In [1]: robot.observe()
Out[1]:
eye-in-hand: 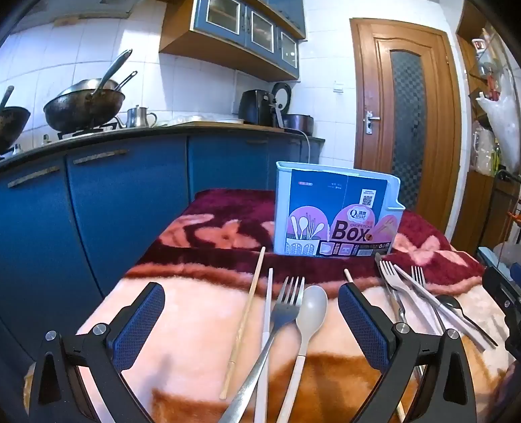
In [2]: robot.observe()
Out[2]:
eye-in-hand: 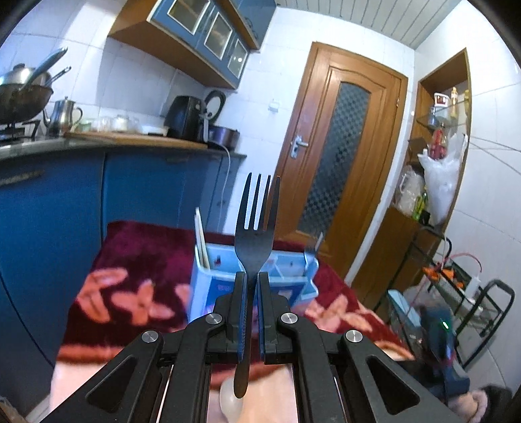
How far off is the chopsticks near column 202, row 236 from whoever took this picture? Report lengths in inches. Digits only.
10.0

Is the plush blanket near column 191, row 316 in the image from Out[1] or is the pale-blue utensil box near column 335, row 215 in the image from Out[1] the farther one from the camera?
pale-blue utensil box

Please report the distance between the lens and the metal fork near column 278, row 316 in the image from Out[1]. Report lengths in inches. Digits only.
6.3

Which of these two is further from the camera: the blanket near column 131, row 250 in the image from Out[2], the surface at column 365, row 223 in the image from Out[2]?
surface at column 365, row 223 in the image from Out[2]

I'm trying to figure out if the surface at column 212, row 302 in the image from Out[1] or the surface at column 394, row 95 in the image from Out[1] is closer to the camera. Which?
surface at column 212, row 302 in the image from Out[1]

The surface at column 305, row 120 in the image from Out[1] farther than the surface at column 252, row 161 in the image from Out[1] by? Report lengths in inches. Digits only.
19.4

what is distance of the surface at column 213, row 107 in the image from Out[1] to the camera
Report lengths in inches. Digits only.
49.0

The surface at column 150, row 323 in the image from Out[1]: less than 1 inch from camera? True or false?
False

